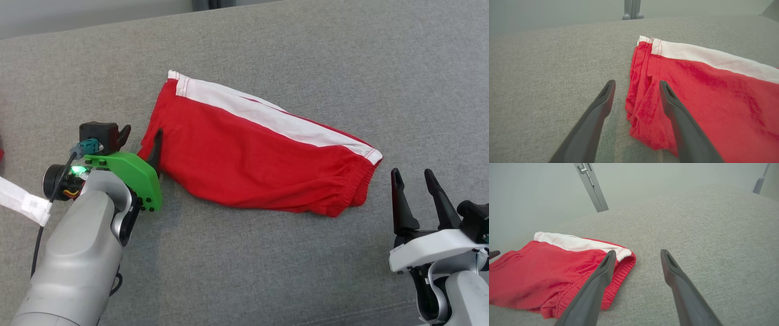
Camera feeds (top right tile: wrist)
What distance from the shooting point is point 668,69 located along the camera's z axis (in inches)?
6.01

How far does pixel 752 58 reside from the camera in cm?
19.7

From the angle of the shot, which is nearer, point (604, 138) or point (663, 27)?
point (604, 138)

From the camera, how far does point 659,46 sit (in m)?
0.167

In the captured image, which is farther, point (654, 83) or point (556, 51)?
point (556, 51)

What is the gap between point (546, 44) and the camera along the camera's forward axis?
0.180 meters

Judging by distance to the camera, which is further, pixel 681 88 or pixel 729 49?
pixel 729 49

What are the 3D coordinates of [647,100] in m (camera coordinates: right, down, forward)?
(0.015, 0.026, 0.119)

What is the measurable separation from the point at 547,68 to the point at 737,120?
0.788 feet

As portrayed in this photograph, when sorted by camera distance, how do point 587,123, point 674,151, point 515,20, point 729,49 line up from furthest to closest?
point 515,20, point 729,49, point 674,151, point 587,123

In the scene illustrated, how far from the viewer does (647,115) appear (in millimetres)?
113

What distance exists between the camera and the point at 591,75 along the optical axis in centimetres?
14.8

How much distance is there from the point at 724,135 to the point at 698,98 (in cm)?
4.3

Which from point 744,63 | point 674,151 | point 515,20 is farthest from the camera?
point 515,20

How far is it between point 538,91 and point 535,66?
0.046m

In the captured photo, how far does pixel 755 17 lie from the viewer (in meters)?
0.344

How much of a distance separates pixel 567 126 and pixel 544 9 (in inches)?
20.52

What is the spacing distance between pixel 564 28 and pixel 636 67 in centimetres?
17.7

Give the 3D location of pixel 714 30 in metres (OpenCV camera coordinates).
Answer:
(0.185, -0.107, 0.247)

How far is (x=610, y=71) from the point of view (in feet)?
0.504

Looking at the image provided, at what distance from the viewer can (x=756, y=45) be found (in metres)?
0.229

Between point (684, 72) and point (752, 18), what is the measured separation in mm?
399

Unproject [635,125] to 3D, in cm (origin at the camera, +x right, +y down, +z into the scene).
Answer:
(0.2, 4.9, 11.2)
